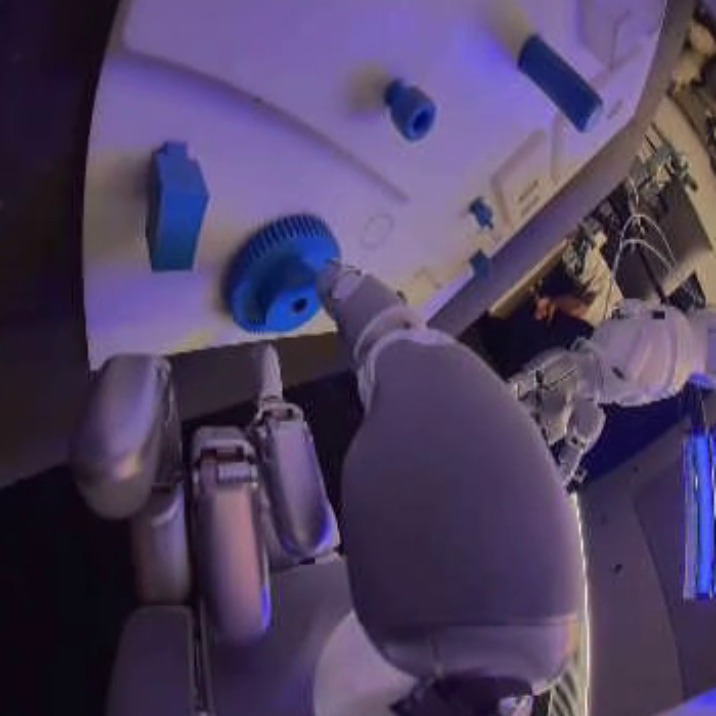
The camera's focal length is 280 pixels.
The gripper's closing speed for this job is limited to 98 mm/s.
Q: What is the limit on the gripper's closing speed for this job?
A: The gripper's closing speed is limited to 98 mm/s.
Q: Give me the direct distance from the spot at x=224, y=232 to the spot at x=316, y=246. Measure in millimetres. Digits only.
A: 41
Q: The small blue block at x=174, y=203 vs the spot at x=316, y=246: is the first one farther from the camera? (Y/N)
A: N.
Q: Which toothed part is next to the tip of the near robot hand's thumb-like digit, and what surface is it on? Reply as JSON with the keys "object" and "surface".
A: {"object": "blue gear", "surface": "white board"}
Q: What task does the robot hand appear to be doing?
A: It seems to be reaching for or handling a blue gear on a white board.
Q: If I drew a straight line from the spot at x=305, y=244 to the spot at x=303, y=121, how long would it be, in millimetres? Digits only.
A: 47
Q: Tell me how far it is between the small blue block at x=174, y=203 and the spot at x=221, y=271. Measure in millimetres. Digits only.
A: 59
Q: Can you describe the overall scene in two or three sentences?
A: A silver-grey robotic hand reaches toward a pale board that holds several blue parts, including a toothed gear, a block and a cylindrical piece. Another robotic hand is visible on the right, near a cluttered background with cables. The scene is tinted by purple-blue lighting.
